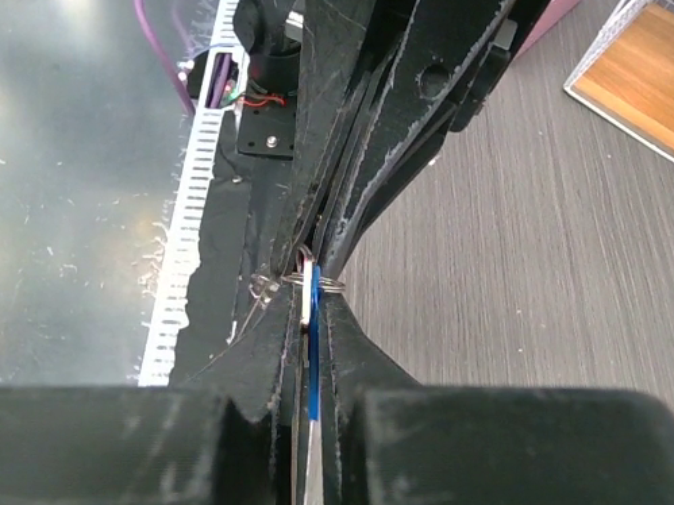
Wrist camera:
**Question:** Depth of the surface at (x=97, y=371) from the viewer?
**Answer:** Maybe 41.7 cm.

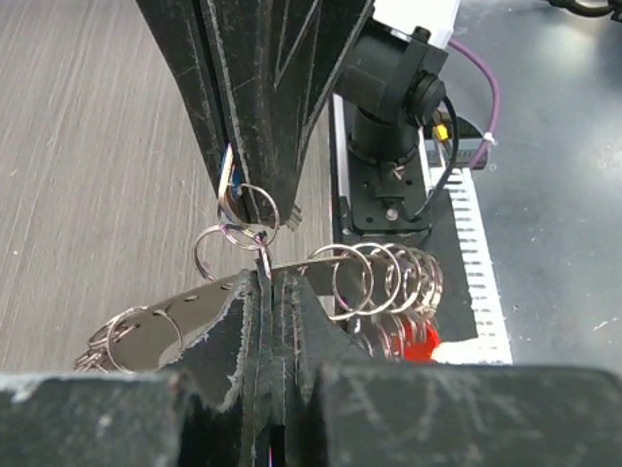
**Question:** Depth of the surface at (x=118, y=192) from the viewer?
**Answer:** Maybe 50.3 cm.

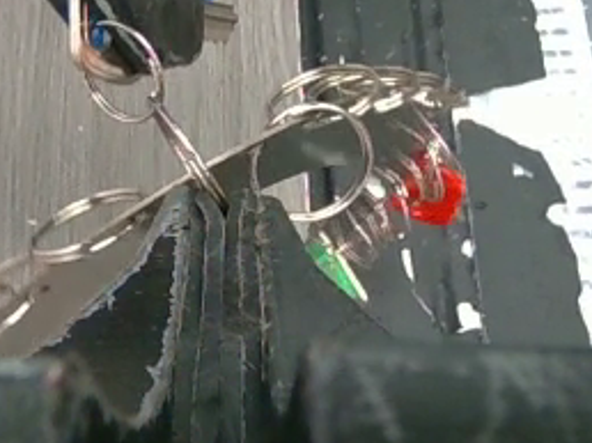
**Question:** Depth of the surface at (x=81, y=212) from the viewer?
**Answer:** Maybe 39.7 cm.

